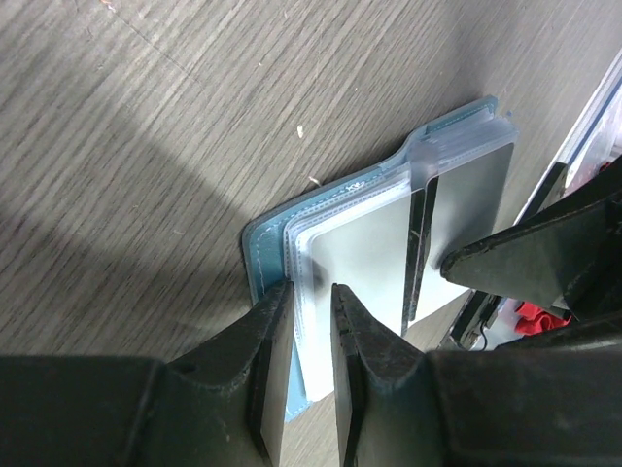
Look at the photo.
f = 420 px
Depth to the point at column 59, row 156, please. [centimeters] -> That's 8.1 cm.
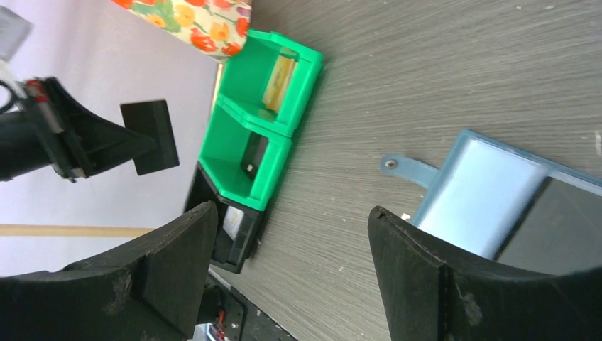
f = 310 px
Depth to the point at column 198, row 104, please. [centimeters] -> That's 82.8 cm.
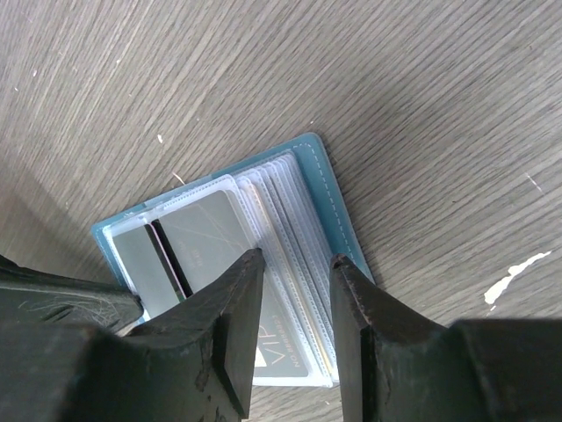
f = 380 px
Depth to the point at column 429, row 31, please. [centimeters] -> That's 12.3 cm.
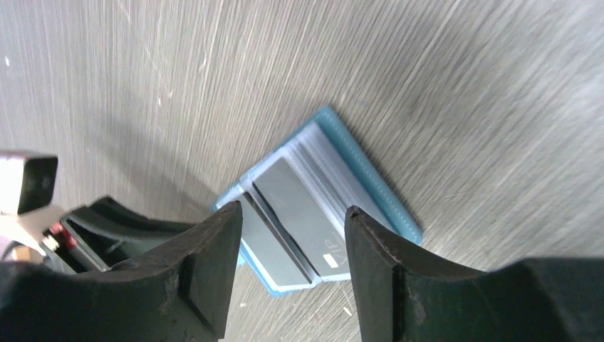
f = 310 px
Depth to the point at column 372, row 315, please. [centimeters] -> That's 9.6 cm.
